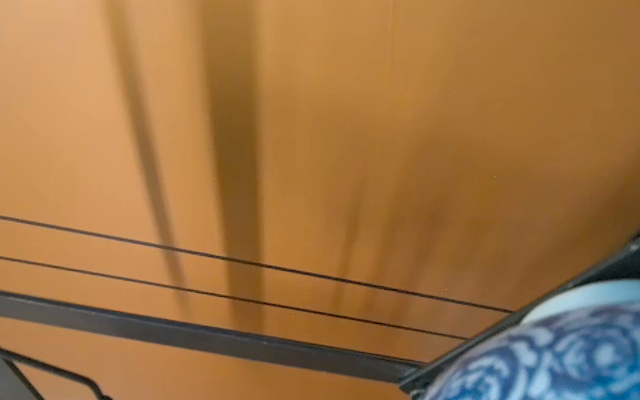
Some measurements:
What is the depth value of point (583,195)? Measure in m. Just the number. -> 0.186
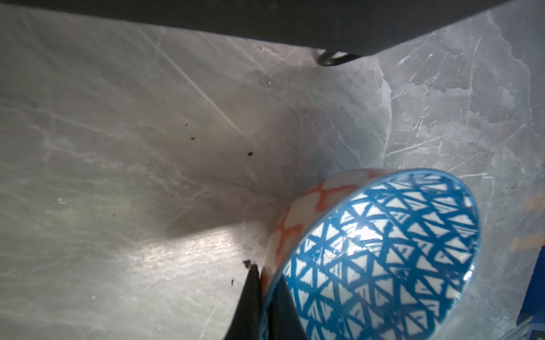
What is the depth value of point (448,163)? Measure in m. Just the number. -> 0.180
